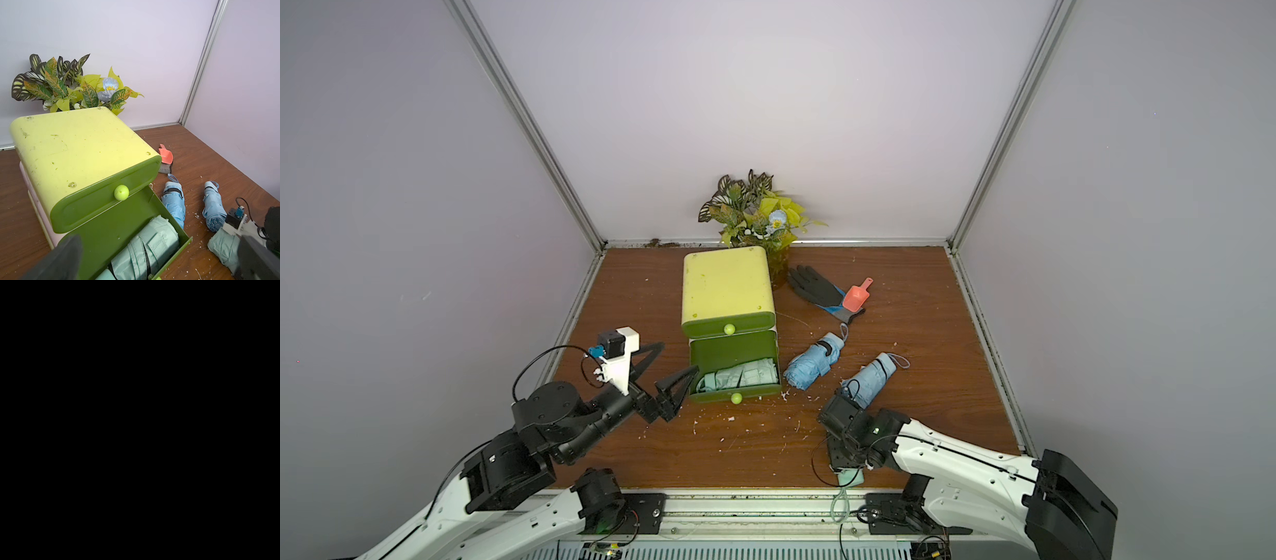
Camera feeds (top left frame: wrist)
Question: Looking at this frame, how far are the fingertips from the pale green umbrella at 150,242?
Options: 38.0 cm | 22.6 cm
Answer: 22.6 cm

